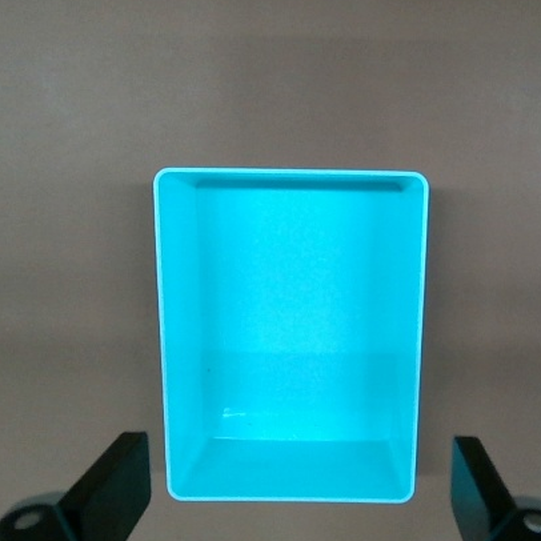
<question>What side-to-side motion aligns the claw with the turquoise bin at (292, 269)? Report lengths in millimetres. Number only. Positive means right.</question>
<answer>-36</answer>
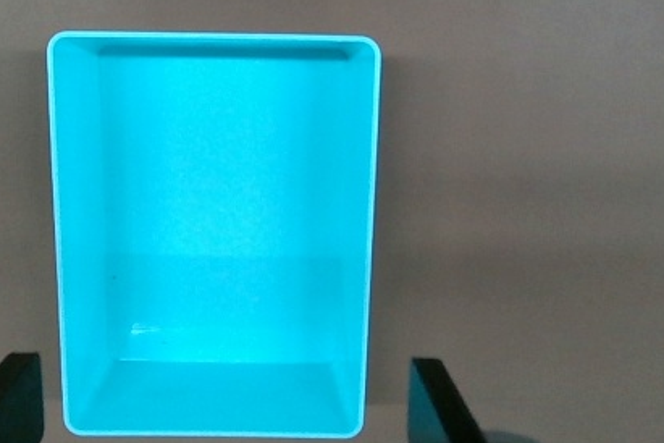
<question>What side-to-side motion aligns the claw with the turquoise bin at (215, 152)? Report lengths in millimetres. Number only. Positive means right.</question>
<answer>-36</answer>
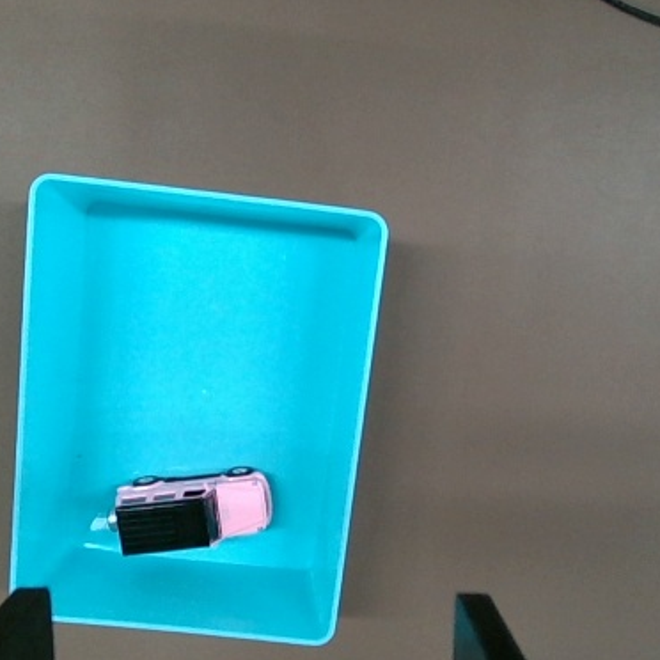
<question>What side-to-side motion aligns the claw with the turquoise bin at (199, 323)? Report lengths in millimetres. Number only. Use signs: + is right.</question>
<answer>-72</answer>
